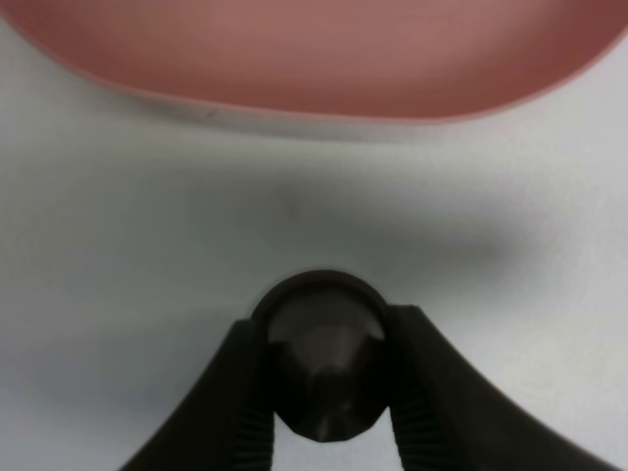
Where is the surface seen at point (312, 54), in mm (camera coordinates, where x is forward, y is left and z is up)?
(128, 1, 39)

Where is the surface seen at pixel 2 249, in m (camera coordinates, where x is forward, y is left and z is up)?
(0.125, 0.065, -0.003)

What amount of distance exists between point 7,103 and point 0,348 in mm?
51

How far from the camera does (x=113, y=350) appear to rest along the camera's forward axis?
0.426 ft

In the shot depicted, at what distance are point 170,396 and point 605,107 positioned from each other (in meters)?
0.115

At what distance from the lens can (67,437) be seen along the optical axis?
0.426ft

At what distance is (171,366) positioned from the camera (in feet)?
0.428

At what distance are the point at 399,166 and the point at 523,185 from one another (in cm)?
2.8

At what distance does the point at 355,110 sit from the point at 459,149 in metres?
0.024

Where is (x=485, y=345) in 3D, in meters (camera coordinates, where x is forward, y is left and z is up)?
(0.133, -0.037, -0.024)

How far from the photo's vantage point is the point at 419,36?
0.130 m

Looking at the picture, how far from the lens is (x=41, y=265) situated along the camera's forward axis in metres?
0.127

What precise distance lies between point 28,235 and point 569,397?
122 mm

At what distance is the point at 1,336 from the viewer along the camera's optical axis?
127 millimetres

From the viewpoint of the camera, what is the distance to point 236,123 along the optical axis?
12.6 cm

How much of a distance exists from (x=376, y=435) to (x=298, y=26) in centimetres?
9.1

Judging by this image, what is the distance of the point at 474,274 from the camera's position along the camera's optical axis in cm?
13.2

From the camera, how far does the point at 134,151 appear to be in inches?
4.93
